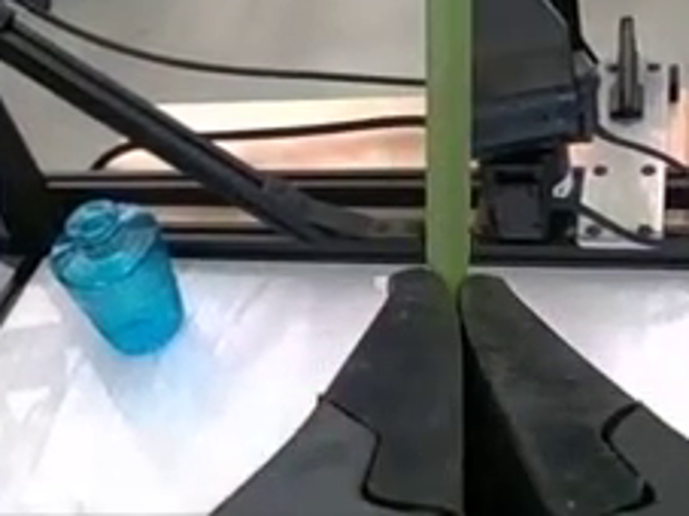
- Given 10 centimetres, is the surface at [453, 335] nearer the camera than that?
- yes
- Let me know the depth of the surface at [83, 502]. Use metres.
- about 0.573 metres
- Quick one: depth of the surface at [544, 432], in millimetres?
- about 70 millimetres
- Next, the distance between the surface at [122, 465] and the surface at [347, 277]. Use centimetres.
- about 18.1 centimetres
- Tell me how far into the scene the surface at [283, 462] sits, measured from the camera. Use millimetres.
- about 67 millimetres
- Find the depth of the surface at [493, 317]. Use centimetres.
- about 9.2 centimetres
